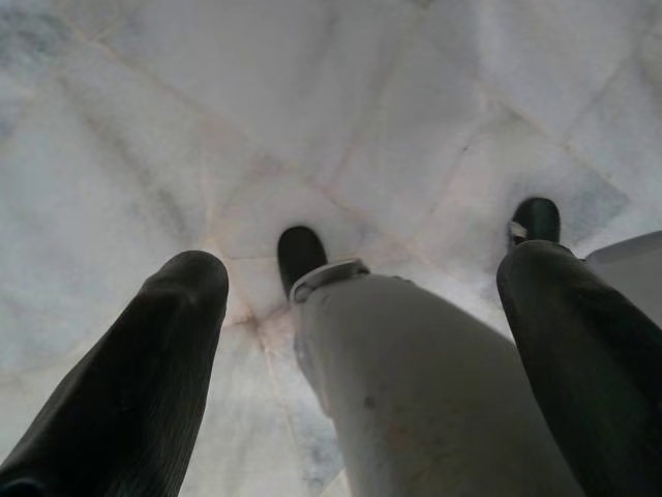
hey which is further back, point x=274, y=245 or point x=387, y=407
Reply in plain English.

The more distant is point x=274, y=245.

How far away does point x=81, y=229 sit from the point where this was shot? In mm, please. Reply in plain English.

The camera is 569 mm from point x=81, y=229.

What's the depth to point x=522, y=310? In mm, please. Reply in plain English.

Roughly 89 mm from the viewpoint.

What is the true 3D distance from point x=83, y=258 to point x=81, y=229? In mm, please. Reply in plain English.

Estimated: 40 mm.

what's the real distance point x=274, y=245 to point x=552, y=76
In mm, please. Reply in plain English.

Looks like 451 mm.

